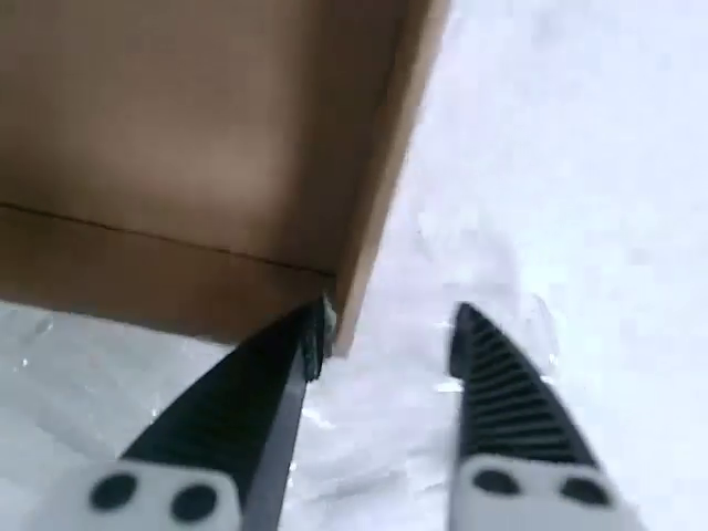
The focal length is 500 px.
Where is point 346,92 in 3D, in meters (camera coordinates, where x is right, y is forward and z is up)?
(-0.005, 0.151, 0.053)

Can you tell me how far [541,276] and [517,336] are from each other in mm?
27

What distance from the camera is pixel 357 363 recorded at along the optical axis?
20.1cm

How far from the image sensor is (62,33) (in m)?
0.146

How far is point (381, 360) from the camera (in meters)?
0.201

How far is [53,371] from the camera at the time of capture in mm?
209

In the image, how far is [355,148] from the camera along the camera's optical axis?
15.9cm

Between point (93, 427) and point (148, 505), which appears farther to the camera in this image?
point (93, 427)

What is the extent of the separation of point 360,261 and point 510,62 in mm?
78

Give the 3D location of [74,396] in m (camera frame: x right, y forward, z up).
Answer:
(-0.124, 0.214, -0.056)

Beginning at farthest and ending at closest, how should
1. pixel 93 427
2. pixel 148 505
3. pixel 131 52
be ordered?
pixel 93 427 > pixel 131 52 > pixel 148 505

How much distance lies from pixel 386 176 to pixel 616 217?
0.318 feet

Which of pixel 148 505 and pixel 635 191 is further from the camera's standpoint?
pixel 635 191

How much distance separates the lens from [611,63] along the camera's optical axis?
151mm

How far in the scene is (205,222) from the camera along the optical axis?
0.565 feet

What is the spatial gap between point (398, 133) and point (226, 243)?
0.087 meters

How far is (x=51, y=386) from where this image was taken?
212mm

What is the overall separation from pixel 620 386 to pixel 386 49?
15.8 cm

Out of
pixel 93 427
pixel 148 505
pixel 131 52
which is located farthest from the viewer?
pixel 93 427

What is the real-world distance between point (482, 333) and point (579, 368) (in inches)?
3.87

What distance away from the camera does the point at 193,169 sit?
0.538ft

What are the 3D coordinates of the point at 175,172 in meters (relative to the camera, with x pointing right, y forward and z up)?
(-0.062, 0.165, 0.031)
